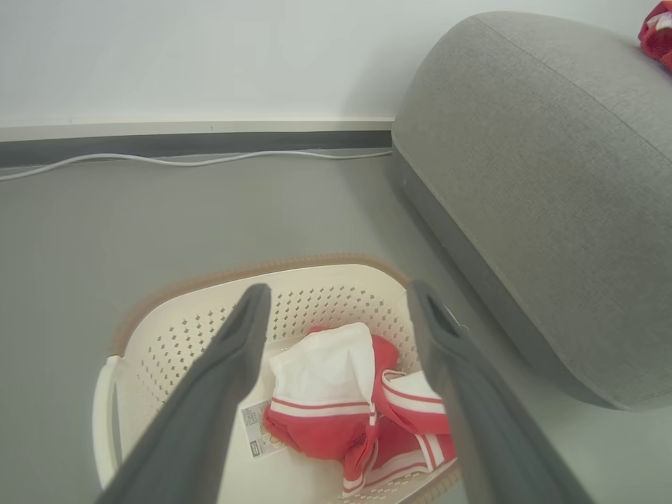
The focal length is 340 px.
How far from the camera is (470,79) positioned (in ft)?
1.515

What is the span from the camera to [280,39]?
22.92 inches

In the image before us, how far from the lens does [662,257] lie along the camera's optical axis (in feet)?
0.972

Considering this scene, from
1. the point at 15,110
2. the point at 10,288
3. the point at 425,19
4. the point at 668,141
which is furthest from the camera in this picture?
the point at 425,19

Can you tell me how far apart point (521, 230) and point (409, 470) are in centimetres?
29.8

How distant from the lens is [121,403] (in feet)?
0.975

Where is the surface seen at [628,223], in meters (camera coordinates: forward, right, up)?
(0.316, 0.284, 0.028)

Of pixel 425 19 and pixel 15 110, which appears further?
pixel 425 19

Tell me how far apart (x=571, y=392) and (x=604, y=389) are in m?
0.041

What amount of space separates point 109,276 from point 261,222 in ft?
0.806

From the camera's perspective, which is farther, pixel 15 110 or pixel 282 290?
pixel 15 110

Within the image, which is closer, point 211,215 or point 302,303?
point 302,303

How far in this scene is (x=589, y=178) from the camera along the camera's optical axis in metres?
0.345

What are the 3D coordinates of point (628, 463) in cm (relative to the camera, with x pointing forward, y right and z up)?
(40.3, 38.1, -27.5)

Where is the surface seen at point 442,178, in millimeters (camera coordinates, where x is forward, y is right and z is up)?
(512, 161, 110)

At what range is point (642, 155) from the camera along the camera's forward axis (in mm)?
322

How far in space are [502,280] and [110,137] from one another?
659 mm

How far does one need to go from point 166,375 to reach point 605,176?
0.522m

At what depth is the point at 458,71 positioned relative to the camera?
47.6 cm

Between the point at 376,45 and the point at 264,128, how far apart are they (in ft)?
0.869

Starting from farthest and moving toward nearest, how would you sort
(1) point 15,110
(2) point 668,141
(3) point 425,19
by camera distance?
(3) point 425,19
(1) point 15,110
(2) point 668,141

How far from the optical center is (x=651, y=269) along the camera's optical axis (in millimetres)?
301

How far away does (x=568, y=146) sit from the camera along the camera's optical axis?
36.3 cm
